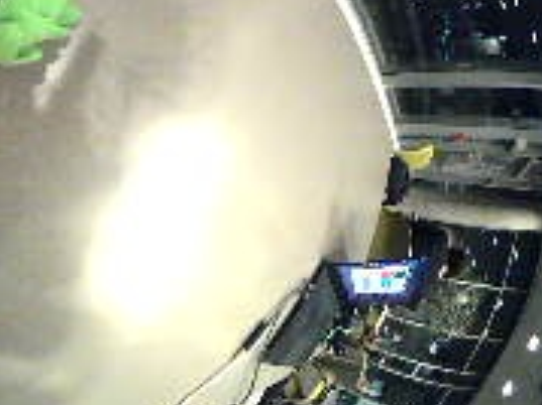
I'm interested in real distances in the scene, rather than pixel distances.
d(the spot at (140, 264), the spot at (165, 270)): 2.9 cm.
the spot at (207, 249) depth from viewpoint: 25.6 cm.
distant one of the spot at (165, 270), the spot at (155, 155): The spot at (165, 270).
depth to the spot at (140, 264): 19.3 cm.
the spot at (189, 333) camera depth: 26.9 cm.
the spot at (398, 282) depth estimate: 56.2 cm.
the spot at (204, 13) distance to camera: 17.1 cm.
